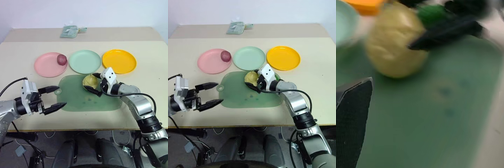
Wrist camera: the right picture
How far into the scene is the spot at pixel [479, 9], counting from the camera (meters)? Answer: I'd estimate 0.235 m.
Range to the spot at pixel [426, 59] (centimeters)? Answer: About 29.3 cm.
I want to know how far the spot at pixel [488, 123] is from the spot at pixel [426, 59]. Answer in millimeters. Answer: Straight line: 115 mm.
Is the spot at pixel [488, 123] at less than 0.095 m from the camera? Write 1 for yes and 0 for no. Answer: 0
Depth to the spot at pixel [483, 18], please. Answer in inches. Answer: It's about 9.6 in away.
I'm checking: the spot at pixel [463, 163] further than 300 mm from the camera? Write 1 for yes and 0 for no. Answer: 0
